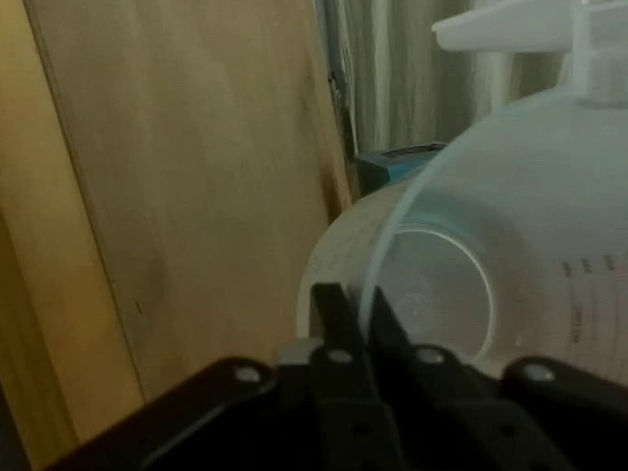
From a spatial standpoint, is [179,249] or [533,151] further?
[179,249]

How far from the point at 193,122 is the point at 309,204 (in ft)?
1.15

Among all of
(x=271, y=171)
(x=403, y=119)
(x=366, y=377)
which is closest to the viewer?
(x=366, y=377)

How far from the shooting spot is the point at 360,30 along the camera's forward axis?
5.407 feet

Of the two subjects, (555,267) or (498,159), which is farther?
(555,267)

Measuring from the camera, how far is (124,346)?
0.756 feet

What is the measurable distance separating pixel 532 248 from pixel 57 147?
0.540ft

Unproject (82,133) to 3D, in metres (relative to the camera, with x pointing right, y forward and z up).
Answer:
(-0.080, 0.221, 0.035)

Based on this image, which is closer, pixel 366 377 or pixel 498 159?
pixel 366 377

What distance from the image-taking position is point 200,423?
4.08 inches

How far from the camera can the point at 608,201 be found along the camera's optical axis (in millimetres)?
218

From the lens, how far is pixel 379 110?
1727mm

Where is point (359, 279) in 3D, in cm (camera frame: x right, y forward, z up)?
(1.0, 15.9, -1.0)

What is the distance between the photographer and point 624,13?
169mm

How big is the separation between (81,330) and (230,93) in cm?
25.4

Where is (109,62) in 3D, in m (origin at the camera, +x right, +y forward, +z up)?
(-0.079, 0.250, 0.067)

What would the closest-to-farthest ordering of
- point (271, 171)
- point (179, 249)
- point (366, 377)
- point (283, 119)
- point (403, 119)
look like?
point (366, 377)
point (179, 249)
point (271, 171)
point (283, 119)
point (403, 119)

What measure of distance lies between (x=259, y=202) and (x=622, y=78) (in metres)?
0.32

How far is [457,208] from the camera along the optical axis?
23.9 cm

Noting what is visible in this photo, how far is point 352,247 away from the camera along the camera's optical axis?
0.18 metres

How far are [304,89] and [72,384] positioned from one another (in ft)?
1.95

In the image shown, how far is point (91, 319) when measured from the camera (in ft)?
0.69

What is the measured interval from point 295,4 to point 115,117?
0.57 m
